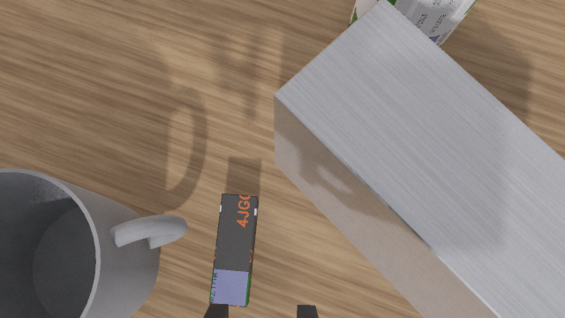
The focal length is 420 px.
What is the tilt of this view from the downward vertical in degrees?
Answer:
13
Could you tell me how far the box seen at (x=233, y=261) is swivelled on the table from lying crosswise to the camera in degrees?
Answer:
85
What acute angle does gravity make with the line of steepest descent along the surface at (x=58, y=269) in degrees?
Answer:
90
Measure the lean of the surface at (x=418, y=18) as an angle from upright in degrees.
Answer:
0
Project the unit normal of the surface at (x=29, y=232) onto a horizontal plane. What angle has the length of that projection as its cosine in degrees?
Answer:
2
